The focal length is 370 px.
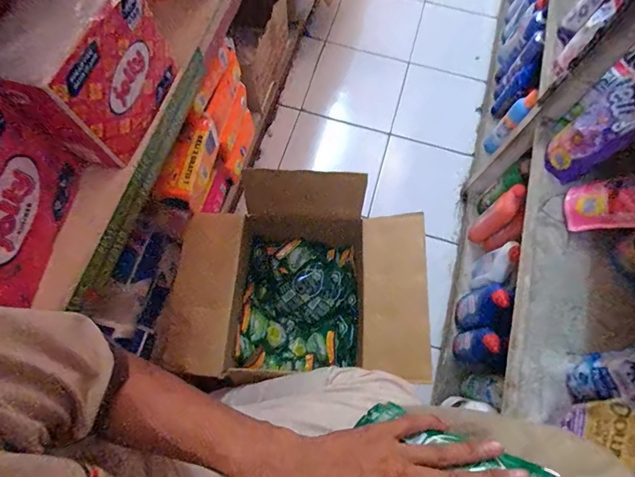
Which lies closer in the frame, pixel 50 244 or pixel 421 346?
pixel 50 244

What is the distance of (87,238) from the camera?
54.4 centimetres

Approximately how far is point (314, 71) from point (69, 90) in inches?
39.89

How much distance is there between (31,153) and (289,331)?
66.0 cm

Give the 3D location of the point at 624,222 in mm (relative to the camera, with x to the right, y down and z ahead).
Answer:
(513, -27, 610)

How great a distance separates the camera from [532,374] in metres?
0.609

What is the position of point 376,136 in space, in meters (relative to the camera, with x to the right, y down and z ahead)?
(0.194, -0.333, 1.209)

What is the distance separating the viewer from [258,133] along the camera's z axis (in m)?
1.127

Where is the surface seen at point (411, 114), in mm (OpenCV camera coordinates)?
(410, -538, 1598)

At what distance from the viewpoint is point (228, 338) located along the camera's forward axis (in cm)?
72.6

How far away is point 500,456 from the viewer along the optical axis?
11.99 inches

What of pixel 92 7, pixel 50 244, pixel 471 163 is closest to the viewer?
pixel 92 7

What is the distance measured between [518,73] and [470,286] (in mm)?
649

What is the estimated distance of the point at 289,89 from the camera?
1249 millimetres

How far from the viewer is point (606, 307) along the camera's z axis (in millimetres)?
625

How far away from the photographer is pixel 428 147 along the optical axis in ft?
3.871

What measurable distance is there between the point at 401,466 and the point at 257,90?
100.7 cm

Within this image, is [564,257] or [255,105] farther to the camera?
[255,105]

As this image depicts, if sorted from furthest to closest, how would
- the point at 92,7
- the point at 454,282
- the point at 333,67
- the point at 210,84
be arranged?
1. the point at 333,67
2. the point at 454,282
3. the point at 210,84
4. the point at 92,7

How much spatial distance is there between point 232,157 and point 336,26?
0.775 meters

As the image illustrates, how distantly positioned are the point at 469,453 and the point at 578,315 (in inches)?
18.71

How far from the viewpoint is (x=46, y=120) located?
0.429 meters

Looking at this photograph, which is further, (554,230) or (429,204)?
(429,204)
